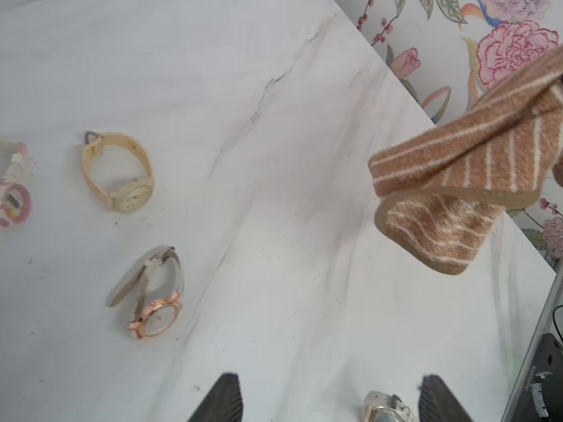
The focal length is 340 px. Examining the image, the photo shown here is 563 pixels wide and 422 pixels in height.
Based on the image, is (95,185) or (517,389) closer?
(95,185)

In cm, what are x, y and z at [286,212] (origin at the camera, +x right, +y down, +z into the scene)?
(0.8, 0.1, 37.5)

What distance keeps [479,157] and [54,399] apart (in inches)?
11.80

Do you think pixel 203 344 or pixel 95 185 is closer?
pixel 203 344

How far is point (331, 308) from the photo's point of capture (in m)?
0.339

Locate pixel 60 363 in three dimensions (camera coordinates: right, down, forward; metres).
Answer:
(-0.140, 0.094, 0.254)

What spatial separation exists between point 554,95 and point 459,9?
526 mm

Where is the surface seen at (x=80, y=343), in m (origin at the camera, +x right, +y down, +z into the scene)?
(-0.133, 0.085, 0.263)

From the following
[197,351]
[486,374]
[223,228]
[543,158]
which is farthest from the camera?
[486,374]

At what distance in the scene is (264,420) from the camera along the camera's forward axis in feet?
0.895

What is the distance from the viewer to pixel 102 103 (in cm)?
36.2

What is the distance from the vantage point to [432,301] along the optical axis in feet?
1.277

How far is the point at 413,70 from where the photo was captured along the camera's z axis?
667 mm

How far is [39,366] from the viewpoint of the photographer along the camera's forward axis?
0.821 ft

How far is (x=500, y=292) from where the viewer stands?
44.1 centimetres

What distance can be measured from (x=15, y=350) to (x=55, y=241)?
7.2cm

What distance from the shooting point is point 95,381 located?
0.255 metres

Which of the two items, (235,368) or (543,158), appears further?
(235,368)

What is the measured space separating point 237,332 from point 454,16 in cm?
62.3

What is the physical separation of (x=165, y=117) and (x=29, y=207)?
0.466 ft

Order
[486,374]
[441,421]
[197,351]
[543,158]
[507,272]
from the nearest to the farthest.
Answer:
[441,421] < [543,158] < [197,351] < [486,374] < [507,272]

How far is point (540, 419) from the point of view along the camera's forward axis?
0.347m

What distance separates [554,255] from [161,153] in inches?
26.84
